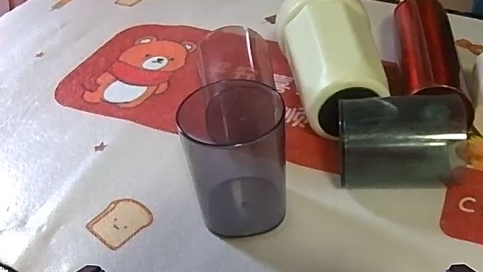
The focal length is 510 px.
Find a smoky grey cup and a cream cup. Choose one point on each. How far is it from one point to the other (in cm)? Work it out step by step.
Smoky grey cup: pixel (233, 163), depth ≈ 32.5 cm
Cream cup: pixel (332, 63), depth ≈ 41.9 cm
Gap in the image plane ≈ 10.8 cm
Depth gap = 41.9 - 32.5 = 9.4 cm
Distance = √(gap in the image plane² + depth gap²) = √(10.8² + 9.4²) = 14.3 cm
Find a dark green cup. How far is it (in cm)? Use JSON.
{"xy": [399, 143], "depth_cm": 37.8}
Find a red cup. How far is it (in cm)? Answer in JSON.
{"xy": [428, 54], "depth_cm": 44.8}
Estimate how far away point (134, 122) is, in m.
0.490
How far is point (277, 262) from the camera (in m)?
0.369
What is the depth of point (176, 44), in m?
0.588
